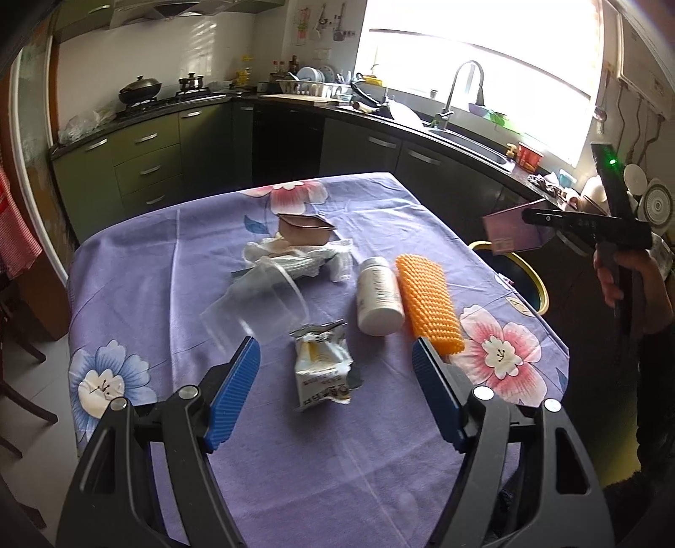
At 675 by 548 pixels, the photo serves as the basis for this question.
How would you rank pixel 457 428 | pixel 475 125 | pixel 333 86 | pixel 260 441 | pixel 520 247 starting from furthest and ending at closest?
pixel 333 86 → pixel 475 125 → pixel 520 247 → pixel 260 441 → pixel 457 428

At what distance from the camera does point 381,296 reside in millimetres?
253

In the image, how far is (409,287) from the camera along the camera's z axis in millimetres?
298

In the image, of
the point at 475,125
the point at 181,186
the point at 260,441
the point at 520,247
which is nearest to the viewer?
the point at 260,441

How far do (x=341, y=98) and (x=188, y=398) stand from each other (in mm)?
1642

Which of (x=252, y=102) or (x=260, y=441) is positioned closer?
(x=260, y=441)

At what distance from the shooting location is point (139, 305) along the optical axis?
9.72 inches

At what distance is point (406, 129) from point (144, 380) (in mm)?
1022

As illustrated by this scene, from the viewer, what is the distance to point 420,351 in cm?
10.6

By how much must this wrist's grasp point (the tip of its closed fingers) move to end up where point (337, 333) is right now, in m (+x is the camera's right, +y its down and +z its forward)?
(0.002, 0.018, 0.104)

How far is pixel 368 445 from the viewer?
0.187 m

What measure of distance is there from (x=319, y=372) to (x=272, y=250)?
0.171 meters

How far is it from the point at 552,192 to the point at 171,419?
1087 mm

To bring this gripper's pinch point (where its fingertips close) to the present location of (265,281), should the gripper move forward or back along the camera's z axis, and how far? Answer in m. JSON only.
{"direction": "forward", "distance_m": 0.087}

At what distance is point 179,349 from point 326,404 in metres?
0.155

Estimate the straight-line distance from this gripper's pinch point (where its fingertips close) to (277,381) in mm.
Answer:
121

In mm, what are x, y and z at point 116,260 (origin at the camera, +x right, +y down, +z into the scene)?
(-319, -23, 278)

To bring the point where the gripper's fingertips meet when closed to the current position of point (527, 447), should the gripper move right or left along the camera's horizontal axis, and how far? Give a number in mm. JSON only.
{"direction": "right", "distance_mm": 65}

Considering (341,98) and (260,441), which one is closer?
(260,441)

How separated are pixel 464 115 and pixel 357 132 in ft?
2.179

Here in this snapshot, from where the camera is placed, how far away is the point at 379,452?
7.18 inches

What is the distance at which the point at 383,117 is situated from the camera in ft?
3.100

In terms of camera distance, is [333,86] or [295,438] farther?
[333,86]

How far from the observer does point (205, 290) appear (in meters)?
0.282

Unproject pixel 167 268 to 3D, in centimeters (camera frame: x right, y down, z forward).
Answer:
(-22.4, -1.0, 29.5)

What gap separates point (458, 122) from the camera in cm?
111.3

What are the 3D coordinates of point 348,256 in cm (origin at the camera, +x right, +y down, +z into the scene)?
(1.6, -2.6, 33.4)
